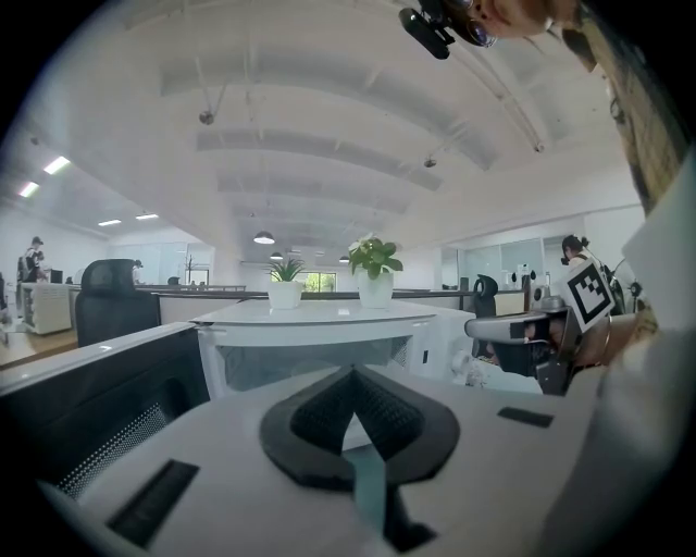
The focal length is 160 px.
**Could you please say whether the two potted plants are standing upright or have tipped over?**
Both potted plants are standing upright.

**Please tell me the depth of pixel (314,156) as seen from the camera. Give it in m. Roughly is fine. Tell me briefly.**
The camera is separated from pixel (314,156) by 2.7 metres.

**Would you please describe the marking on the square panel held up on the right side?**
It has a black-and-white blocky pattern, like a fiducial marker.

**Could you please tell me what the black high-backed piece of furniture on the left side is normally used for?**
It is an office chair, normally used for sitting on while working.

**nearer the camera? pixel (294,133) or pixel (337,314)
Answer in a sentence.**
Out of pixel (294,133) and pixel (337,314), closest to the camera is pixel (337,314).

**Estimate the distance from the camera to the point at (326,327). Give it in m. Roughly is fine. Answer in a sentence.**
From where the picture was taken, the point at (326,327) is about 0.2 metres away.

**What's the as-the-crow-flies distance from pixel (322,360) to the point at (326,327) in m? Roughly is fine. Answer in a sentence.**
The Euclidean distance from pixel (322,360) to the point at (326,327) measures 0.3 metres.

